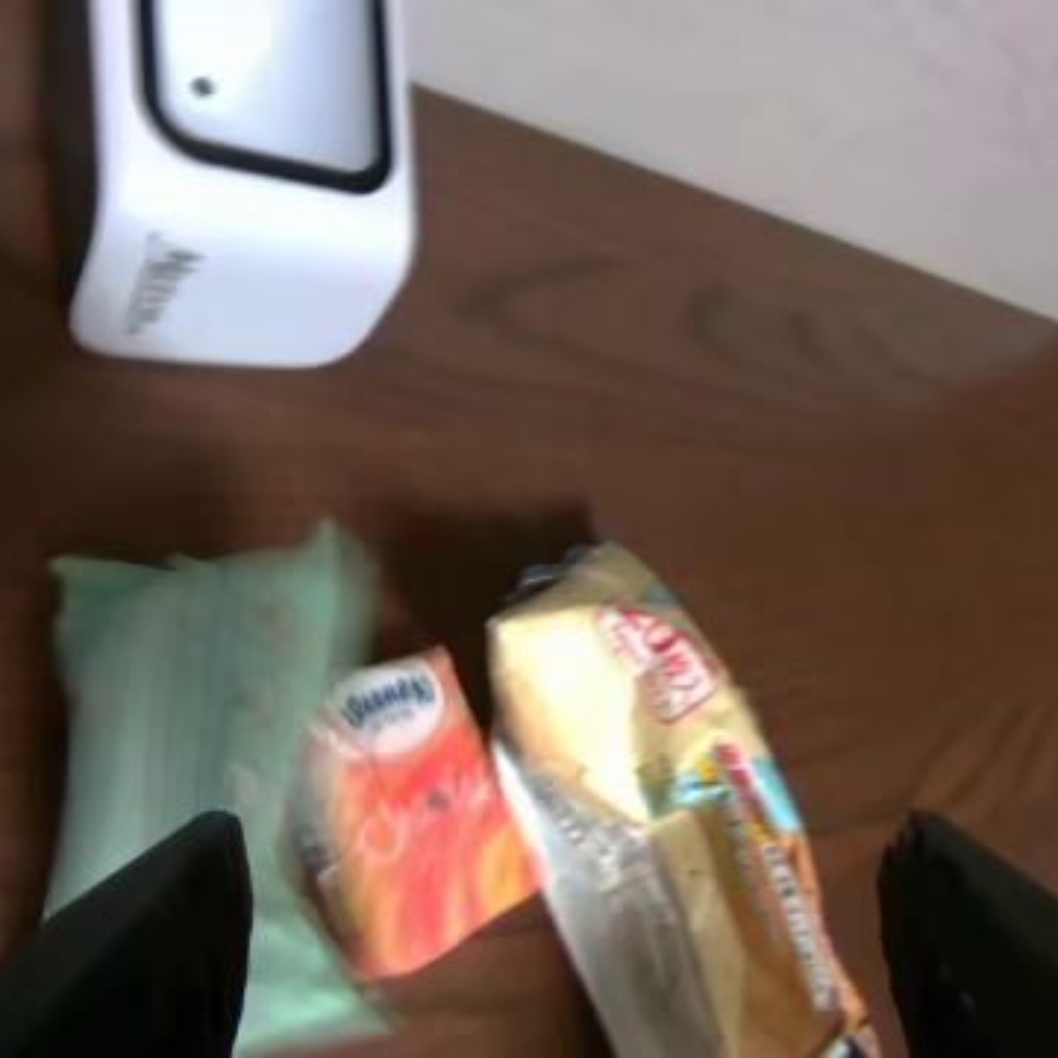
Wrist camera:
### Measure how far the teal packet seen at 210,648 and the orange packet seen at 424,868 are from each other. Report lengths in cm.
~7.8 centimetres

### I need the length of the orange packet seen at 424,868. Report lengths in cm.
I'd say 7.2 centimetres.

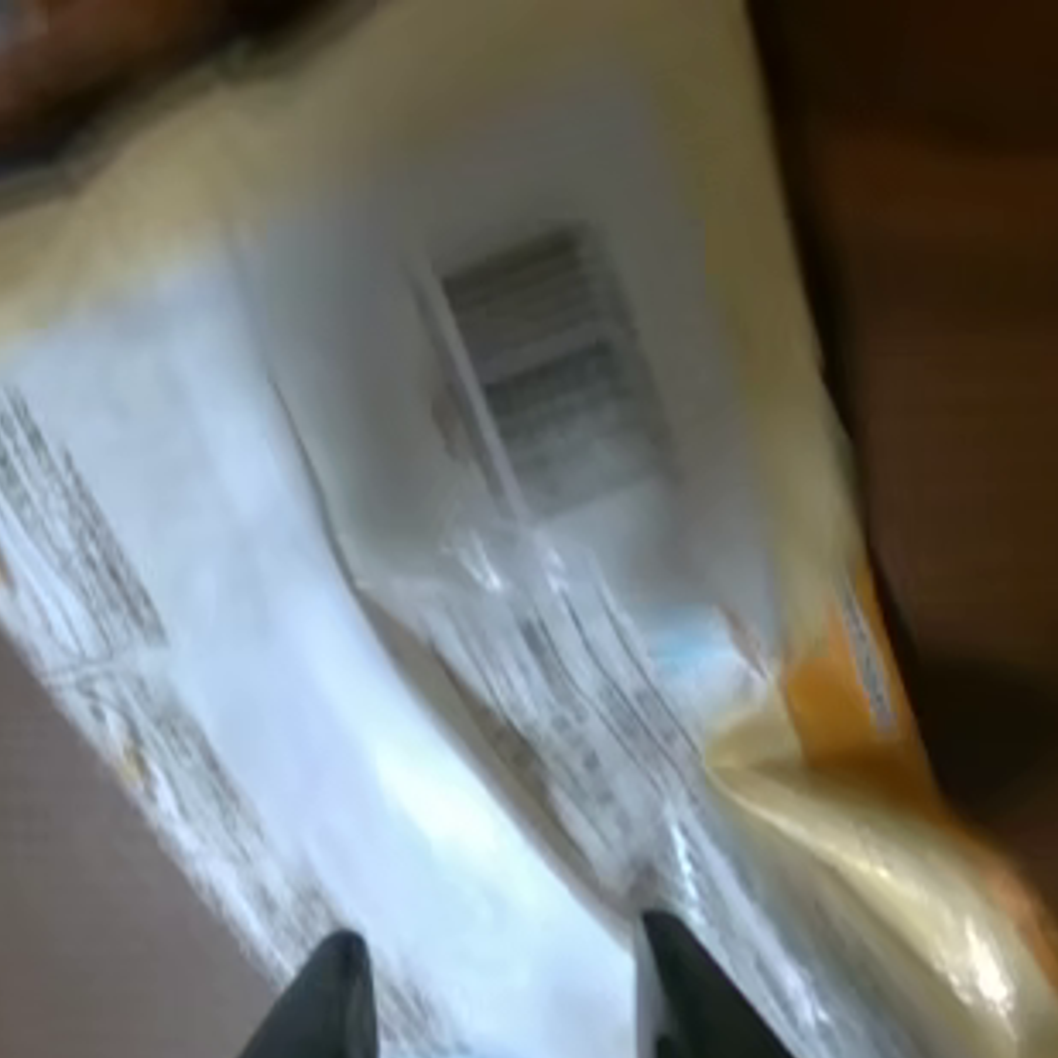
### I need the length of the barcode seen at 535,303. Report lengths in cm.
I'd say 3.3 centimetres.

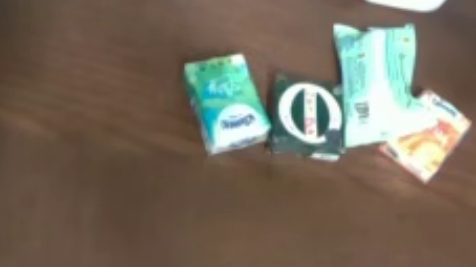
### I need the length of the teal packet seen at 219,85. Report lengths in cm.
I'd say 7.6 centimetres.

